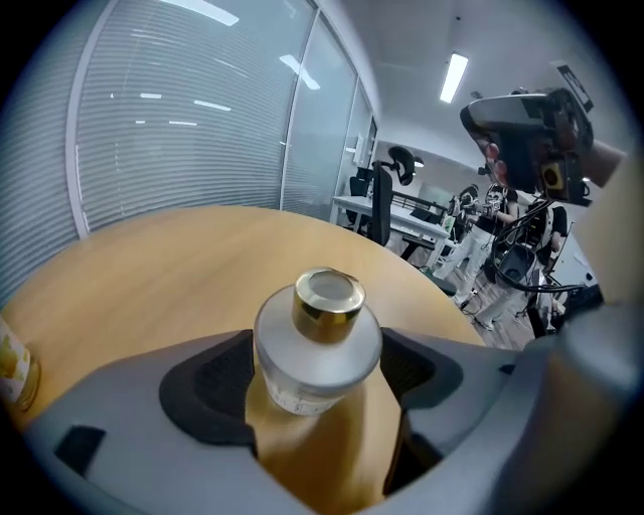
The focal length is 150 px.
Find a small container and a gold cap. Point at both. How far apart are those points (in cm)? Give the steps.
Small container: at (318, 338), depth ~ 5.7 cm
Gold cap: at (327, 298), depth ~ 5.5 cm
Difference across the image ~ 1.8 cm
Depth difference = 5.7 - 5.5 = 0.2 cm
Total distance = sqrt(difference across the image**2 + depth difference**2) = sqrt(1.8**2 + 0.2**2) = 1.8 cm
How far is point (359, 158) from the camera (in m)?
2.365
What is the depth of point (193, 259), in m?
0.211
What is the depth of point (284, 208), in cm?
117.1
